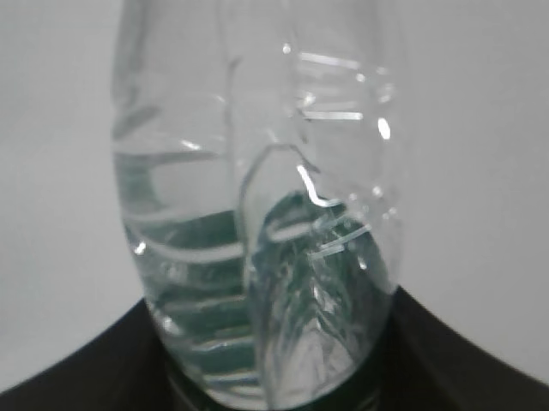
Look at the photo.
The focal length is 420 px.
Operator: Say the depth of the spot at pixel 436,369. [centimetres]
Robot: Looks like 6.9 centimetres.
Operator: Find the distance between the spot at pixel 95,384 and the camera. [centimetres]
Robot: Its depth is about 6.5 centimetres.
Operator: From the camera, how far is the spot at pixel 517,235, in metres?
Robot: 0.369 metres from the camera.
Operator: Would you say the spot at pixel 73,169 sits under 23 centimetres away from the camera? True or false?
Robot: False
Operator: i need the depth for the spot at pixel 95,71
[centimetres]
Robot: Approximately 36.0 centimetres.
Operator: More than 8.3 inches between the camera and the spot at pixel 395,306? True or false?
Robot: False
